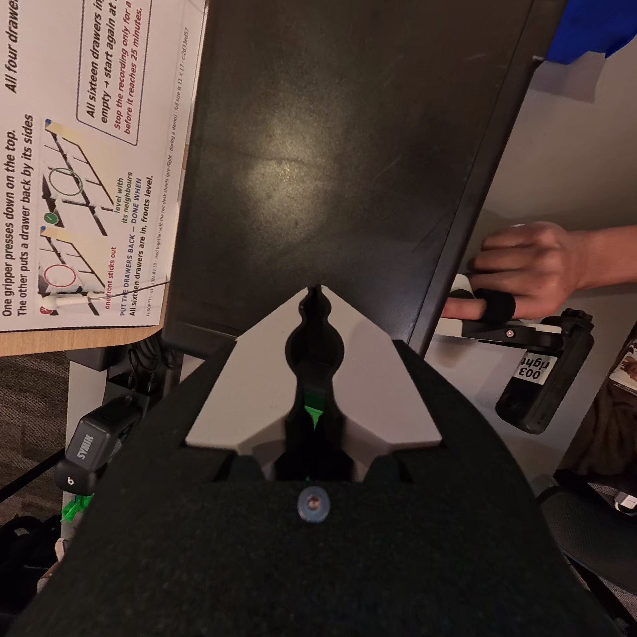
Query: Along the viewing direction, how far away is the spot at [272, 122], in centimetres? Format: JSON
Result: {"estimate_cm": 13.9}
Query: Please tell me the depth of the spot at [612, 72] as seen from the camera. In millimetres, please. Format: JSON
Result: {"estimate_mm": 292}
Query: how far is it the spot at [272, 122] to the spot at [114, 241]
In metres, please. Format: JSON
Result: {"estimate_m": 0.156}
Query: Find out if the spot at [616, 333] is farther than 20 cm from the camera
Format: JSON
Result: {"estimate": true}
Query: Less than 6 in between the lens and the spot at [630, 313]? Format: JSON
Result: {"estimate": false}
